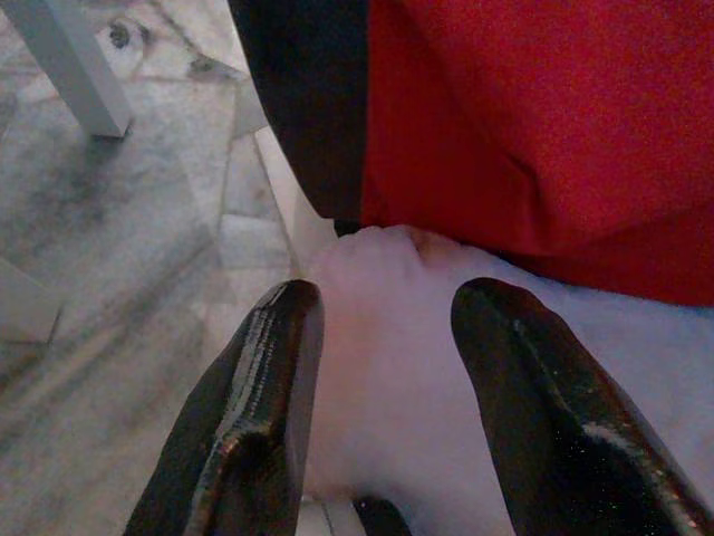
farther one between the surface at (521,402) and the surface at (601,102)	The surface at (601,102).
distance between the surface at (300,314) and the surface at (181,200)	22.6 in.
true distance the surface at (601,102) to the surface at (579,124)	0.3 in.
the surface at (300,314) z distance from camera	3.1 in.
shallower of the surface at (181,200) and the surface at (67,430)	The surface at (67,430).
